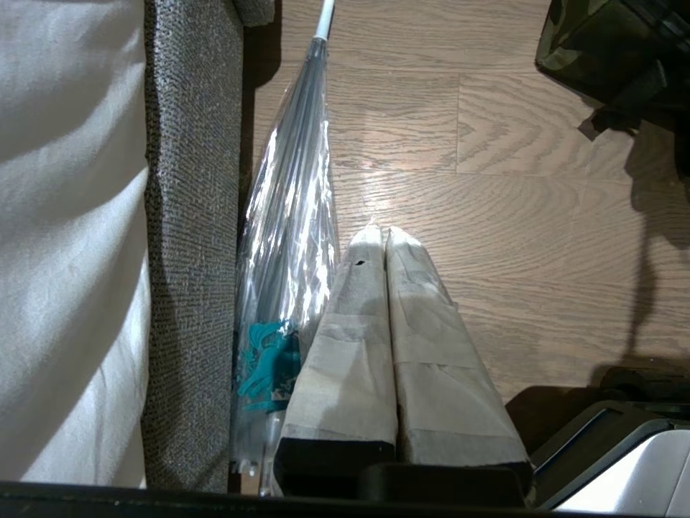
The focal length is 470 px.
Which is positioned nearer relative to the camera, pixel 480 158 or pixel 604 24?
pixel 604 24

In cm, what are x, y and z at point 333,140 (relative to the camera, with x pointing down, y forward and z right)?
(-15.5, 61.9, -1.6)

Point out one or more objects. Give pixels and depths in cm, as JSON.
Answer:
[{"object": "bag", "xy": [596, 43], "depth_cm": 51.9}]

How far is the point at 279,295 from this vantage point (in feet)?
1.73

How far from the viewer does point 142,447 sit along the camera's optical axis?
281 mm

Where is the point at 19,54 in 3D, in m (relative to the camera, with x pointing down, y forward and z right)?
(-0.076, 0.171, -0.121)

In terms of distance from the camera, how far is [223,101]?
42.8 centimetres

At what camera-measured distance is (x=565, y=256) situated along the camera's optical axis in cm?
60.9

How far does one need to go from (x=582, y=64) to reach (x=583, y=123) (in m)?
0.08

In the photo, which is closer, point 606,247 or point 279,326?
point 279,326

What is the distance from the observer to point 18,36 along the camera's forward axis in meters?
0.17

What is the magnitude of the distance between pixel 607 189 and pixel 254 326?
0.48 m

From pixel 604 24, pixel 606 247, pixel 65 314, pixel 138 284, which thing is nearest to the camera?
pixel 65 314

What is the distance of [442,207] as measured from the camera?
24.15 inches

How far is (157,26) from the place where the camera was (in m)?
0.30

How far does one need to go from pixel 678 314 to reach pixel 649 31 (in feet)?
1.16

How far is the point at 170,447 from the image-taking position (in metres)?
0.32

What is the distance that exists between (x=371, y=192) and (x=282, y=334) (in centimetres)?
22.4
